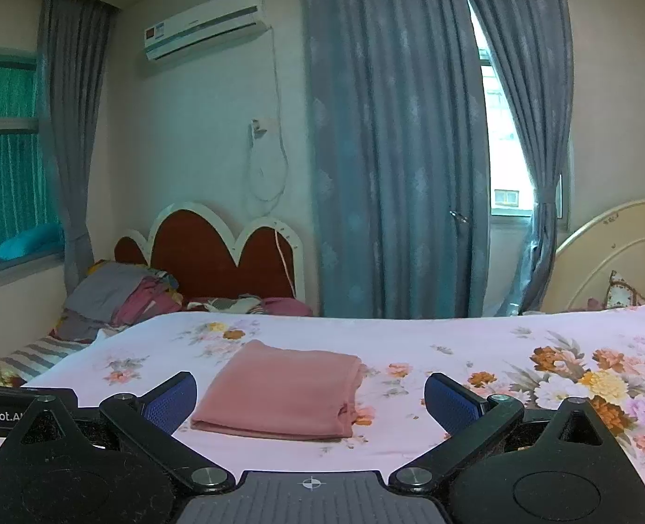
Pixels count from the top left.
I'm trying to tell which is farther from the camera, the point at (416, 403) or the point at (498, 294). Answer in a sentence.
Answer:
In terms of distance to the camera, between the point at (416, 403) and the point at (498, 294) the larger belongs to the point at (498, 294).
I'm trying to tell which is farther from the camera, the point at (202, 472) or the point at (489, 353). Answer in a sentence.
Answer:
In terms of distance to the camera, between the point at (202, 472) and the point at (489, 353) the larger belongs to the point at (489, 353).
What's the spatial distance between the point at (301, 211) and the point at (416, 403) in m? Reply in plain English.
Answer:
Straight-line distance, the point at (301, 211) to the point at (416, 403): 1.41 m.
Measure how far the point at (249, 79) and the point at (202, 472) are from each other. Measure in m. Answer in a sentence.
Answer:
The point at (249, 79) and the point at (202, 472) are 2.03 m apart.
